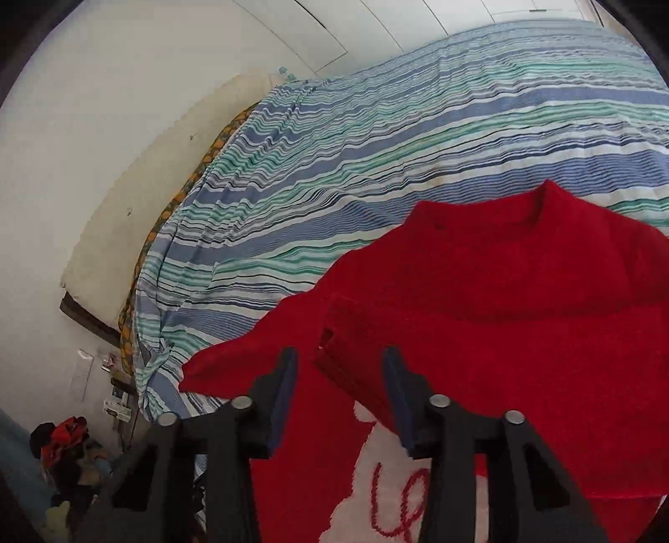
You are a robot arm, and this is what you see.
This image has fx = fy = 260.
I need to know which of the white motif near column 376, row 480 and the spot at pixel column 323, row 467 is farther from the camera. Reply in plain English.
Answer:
When the white motif near column 376, row 480 and the spot at pixel column 323, row 467 are compared by camera distance, the farther is the spot at pixel column 323, row 467.
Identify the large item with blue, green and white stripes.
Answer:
It is a striped sheet covering a bed.
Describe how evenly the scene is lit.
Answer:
The light is soft and indoor, with the edges and lower left corner looking darker than the rest.
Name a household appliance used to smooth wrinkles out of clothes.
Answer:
An iron
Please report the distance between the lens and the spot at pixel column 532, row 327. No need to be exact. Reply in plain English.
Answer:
From the lens, the spot at pixel column 532, row 327 is about 13 centimeters away.
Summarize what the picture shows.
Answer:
A two-fingered black gripper is held over a red garment with a white design, lying with one sleeve folded across it on a striped bed.
